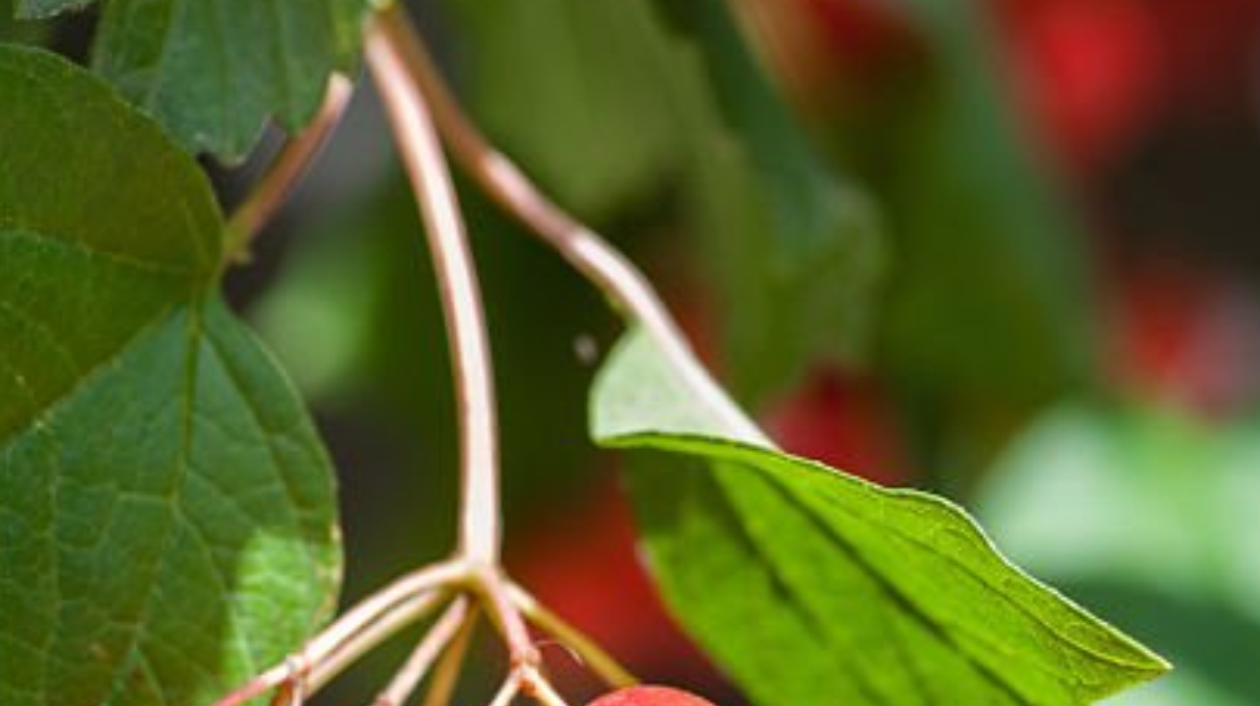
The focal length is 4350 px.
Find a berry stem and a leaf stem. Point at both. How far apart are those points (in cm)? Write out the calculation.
Berry stem: pixel (455, 303), depth ~ 17.0 cm
Leaf stem: pixel (555, 222), depth ~ 18.1 cm
Difference across the image ~ 0.5 cm
Depth difference = 18.1 - 17.0 = 1.1 cm
Straight-line distance = sqrt(difference across the image**2 + depth difference**2) = sqrt(0.5**2 + 1.1**2) = 1.2 cm
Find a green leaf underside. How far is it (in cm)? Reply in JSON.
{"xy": [925, 667], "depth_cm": 16.8}
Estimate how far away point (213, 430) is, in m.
0.166
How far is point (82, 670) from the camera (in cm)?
16.1
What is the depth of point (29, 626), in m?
0.161
